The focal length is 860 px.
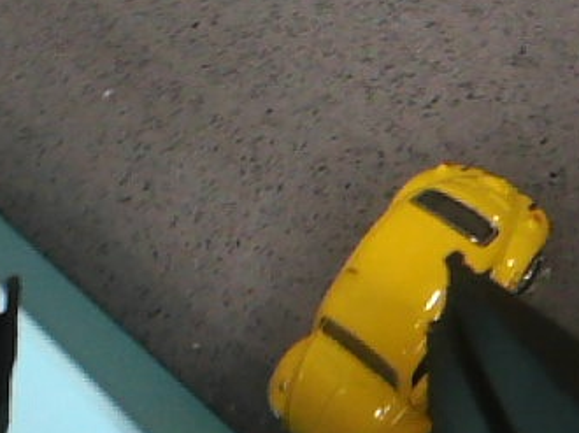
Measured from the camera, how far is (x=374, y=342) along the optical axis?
255 mm

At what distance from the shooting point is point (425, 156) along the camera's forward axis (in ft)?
1.012

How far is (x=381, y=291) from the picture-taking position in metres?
0.257

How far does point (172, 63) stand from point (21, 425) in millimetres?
158

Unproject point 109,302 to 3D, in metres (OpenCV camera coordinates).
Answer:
(-0.071, 0.034, 0.341)

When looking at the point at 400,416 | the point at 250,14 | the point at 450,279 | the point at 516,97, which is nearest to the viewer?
the point at 450,279

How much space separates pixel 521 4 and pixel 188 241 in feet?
0.494

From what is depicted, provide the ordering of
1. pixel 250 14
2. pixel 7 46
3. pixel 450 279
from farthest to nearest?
pixel 7 46
pixel 250 14
pixel 450 279

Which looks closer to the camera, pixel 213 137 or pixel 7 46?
pixel 213 137

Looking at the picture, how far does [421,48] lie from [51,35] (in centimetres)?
17.9

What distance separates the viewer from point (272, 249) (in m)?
0.321

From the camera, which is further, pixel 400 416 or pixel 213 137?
pixel 213 137

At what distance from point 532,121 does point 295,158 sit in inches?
3.36

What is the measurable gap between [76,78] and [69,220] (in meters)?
0.068

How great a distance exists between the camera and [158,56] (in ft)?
1.203

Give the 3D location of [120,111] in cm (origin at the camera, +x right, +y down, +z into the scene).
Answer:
(-7.3, -4.5, 36.6)

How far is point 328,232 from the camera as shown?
1.034ft

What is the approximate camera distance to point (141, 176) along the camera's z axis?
35.3 cm

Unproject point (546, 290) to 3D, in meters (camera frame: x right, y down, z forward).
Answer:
(0.080, 0.022, 0.282)

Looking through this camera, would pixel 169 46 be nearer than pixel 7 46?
Yes

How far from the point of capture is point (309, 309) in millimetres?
310

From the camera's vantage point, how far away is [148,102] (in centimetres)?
36.2

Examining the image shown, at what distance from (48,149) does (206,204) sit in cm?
8.8
